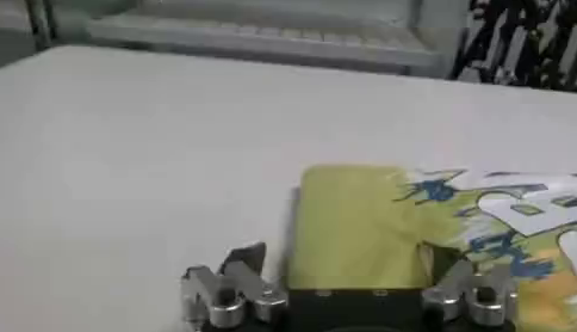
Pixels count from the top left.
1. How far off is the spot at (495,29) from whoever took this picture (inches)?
Its depth is about 43.1 inches.
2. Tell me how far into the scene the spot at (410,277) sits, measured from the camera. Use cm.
21.9 centimeters, roughly.
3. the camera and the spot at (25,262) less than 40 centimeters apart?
yep
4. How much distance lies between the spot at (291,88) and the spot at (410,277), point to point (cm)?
That's roughly 32.5 centimeters.
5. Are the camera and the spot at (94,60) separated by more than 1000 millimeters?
nope
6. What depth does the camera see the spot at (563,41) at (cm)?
Estimated at 105.5 centimeters.
